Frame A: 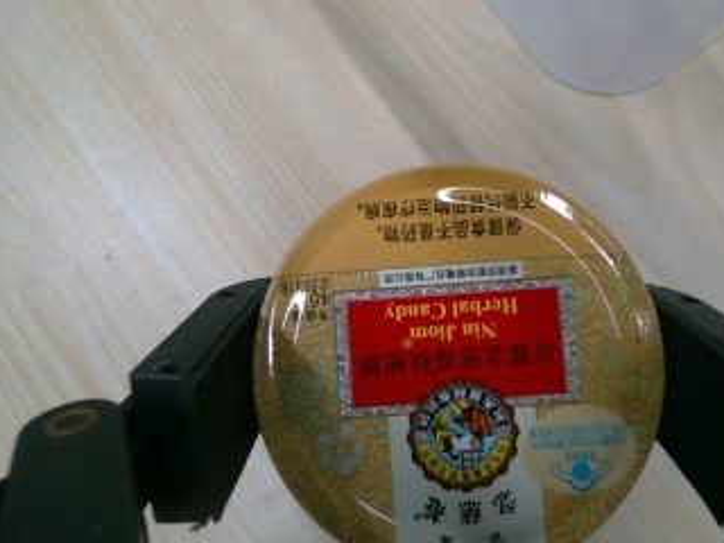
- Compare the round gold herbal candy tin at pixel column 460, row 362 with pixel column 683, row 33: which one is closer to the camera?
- The round gold herbal candy tin at pixel column 460, row 362
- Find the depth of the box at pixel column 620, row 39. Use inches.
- 5.9 inches
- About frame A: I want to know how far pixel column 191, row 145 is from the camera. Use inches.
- 6.2 inches
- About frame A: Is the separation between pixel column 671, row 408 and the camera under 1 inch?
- No
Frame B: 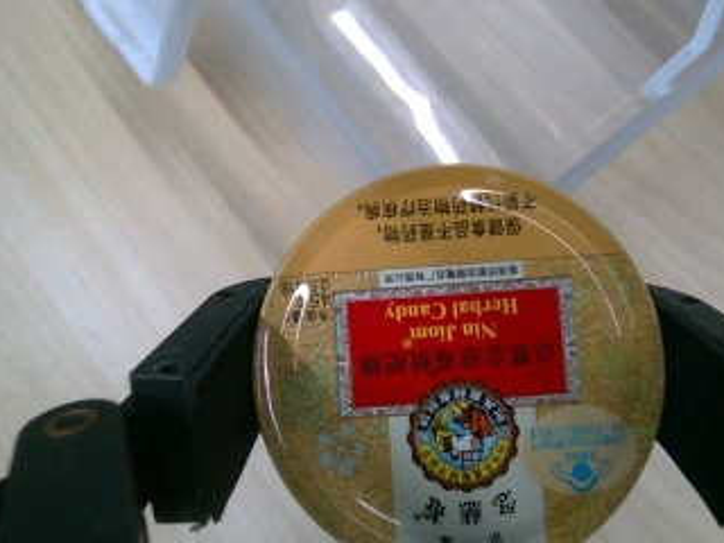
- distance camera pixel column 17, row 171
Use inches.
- 9.5 inches
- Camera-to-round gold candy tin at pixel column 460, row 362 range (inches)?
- 2.9 inches
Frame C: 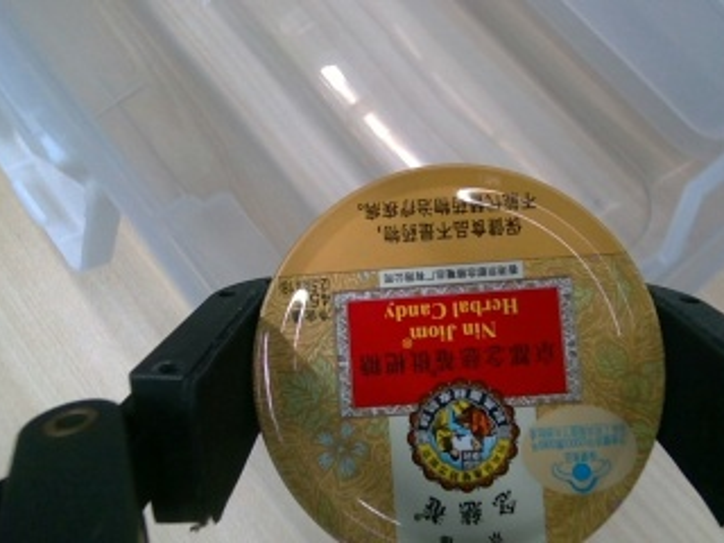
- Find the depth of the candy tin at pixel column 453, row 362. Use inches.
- 2.9 inches
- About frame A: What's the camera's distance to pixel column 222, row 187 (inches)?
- 6.1 inches
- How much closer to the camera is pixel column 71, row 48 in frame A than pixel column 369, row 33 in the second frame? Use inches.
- 3.3 inches
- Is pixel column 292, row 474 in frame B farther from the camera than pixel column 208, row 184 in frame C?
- No
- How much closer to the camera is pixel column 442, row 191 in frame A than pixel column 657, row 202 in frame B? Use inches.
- 6.1 inches
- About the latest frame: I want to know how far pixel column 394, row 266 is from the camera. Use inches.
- 3.0 inches
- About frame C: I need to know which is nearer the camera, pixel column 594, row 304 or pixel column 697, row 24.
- Pixel column 594, row 304
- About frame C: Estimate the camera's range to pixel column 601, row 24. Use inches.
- 9.7 inches
